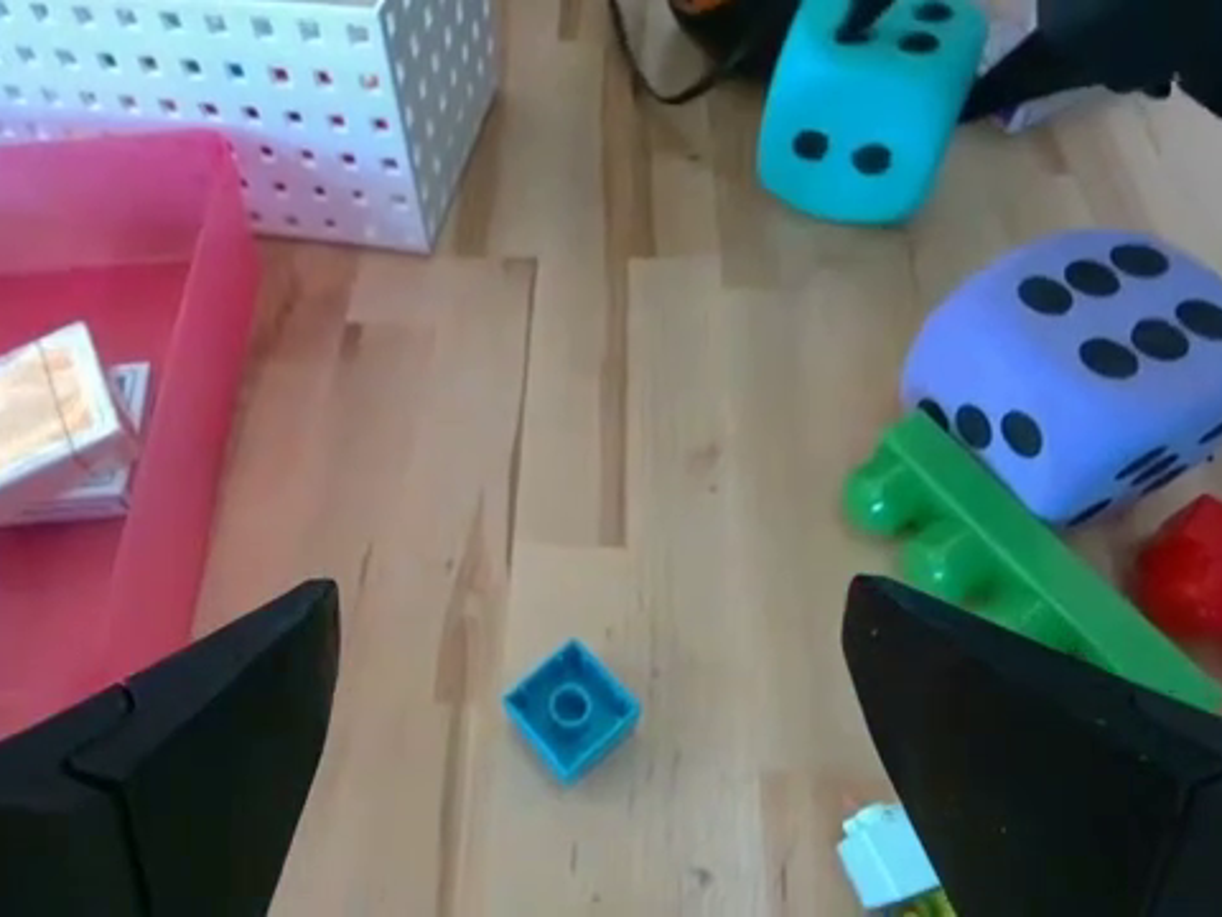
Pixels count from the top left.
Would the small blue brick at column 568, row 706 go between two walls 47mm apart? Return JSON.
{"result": true}
